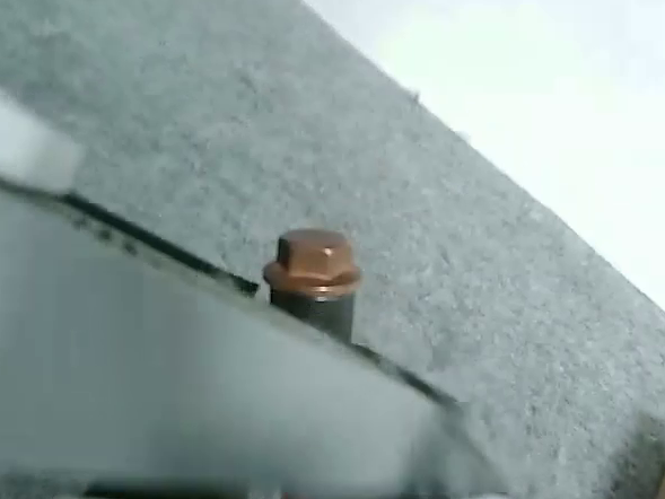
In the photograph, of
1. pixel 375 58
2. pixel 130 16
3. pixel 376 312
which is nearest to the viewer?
pixel 376 312

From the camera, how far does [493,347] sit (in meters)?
0.298

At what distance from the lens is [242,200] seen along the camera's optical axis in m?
0.288

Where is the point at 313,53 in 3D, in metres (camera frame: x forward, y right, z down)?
(0.460, -0.017, -0.175)

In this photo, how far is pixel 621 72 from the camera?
38.8 centimetres

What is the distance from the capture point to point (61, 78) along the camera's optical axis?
0.955 feet

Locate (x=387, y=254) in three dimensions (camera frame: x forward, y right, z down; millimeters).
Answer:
(312, 34, 3)

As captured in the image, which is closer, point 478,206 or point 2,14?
point 2,14

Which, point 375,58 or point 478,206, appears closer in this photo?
point 478,206

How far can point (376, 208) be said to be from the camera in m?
0.341

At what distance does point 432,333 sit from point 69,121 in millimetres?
225

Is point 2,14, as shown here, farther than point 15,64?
Yes

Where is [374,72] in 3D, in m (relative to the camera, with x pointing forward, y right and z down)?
(0.487, 0.040, -0.168)

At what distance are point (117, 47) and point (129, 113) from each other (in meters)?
0.070

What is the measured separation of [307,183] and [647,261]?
29.8 cm

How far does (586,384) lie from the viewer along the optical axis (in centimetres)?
31.3

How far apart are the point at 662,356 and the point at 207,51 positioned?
1.331ft

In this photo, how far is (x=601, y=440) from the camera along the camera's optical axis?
11.21 inches

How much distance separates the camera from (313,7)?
52.5 centimetres

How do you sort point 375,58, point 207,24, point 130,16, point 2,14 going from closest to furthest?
1. point 2,14
2. point 130,16
3. point 207,24
4. point 375,58

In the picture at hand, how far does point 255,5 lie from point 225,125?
206mm

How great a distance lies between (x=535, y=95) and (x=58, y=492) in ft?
1.398

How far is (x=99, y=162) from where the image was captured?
0.260m
